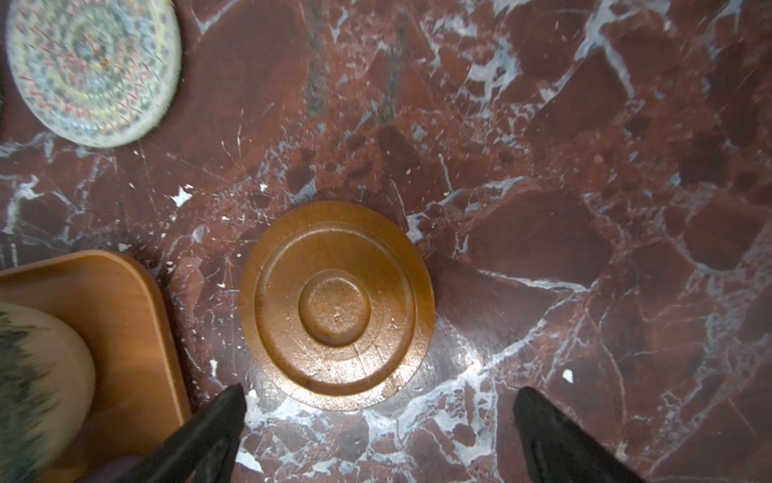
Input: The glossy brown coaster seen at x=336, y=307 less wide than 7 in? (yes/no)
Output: yes
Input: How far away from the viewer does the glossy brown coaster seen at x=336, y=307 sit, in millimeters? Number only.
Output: 158
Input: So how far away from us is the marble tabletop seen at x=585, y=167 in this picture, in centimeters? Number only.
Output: 14
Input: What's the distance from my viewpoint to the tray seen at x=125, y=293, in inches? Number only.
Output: 7
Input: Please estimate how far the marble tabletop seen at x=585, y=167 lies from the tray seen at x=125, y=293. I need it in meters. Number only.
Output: 0.27
